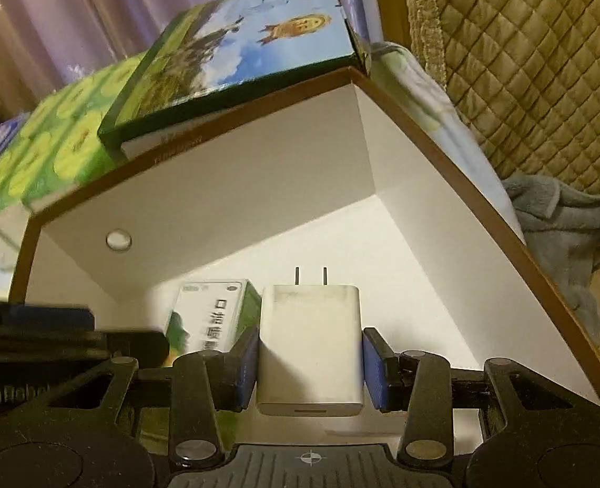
> How far from the camera would you say point (x=366, y=88) is? No need to be exact. Tell me briefly.
0.22m.
> distance point (x=77, y=173) and point (x=103, y=309)
No need to be exact. Tell me briefly.
Around 0.12m.
> Looking at this photo, what's the depth of point (x=103, y=309)? No need to be exact. Tell me briefly.
Looks like 0.29m.
> Estimate the true distance between point (x=74, y=31) and point (x=366, y=88). No need to be exact. Tell me briefly.
About 1.46m, straight-line.
> Find the difference in distance from the camera, point (x=543, y=199) versus point (x=481, y=309). No need to be exact. Tell me briefly.
Point (x=543, y=199) sits 0.25m further back.
> From where this photo was taken, how far away is point (x=77, y=173)? No need to be exact. Tell me briefly.
Roughly 0.29m from the viewpoint.
> What's the camera's distance to point (x=74, y=31)? No need to be exact. Tell me briefly.
Looks like 1.14m.
> Roughly how far is point (x=543, y=199) from point (x=481, y=309) in the actual scene? No need to be exact. Tell me briefly.
I'd say 0.34m.
